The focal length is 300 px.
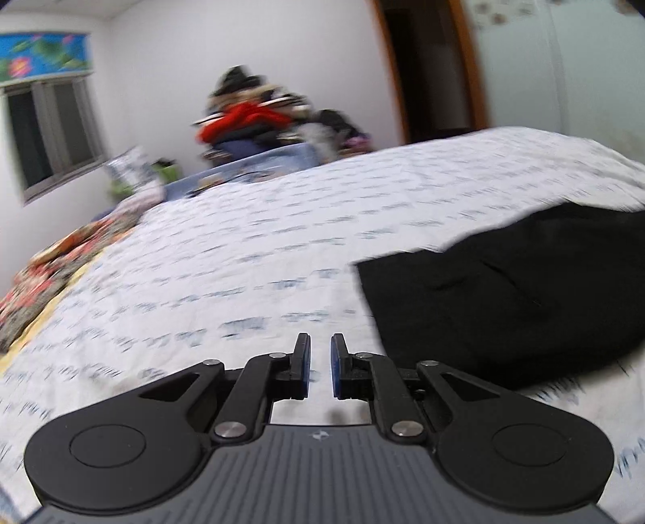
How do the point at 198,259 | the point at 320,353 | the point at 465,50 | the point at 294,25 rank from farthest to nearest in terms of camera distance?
1. the point at 294,25
2. the point at 465,50
3. the point at 198,259
4. the point at 320,353

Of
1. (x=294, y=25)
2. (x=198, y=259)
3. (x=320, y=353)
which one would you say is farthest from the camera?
(x=294, y=25)

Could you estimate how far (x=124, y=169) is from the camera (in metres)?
2.102

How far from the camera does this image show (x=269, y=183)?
774 mm

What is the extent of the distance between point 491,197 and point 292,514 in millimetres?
458

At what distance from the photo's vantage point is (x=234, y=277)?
1.174 ft

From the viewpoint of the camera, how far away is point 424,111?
2912 mm

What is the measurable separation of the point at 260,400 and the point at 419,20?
3.727 metres

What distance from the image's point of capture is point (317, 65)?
2.300 m

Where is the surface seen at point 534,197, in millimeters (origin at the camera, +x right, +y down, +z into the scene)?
(312, -105, 353)

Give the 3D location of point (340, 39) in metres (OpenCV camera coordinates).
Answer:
(0.173, -2.096, 2.166)

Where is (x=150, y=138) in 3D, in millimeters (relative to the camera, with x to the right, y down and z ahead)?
(-1746, -1338, 2533)

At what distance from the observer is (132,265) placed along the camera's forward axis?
1.665 feet

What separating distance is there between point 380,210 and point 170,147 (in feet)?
9.639

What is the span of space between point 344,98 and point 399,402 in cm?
289.4

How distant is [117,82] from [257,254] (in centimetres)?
333.7

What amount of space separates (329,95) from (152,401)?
289.0 cm

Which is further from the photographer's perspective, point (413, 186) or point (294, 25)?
point (294, 25)

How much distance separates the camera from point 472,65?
54.22 inches

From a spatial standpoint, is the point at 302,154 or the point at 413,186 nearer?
the point at 413,186

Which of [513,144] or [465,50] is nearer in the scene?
[513,144]

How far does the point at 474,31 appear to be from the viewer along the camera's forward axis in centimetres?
120.2

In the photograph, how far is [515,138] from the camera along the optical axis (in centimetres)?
63.0
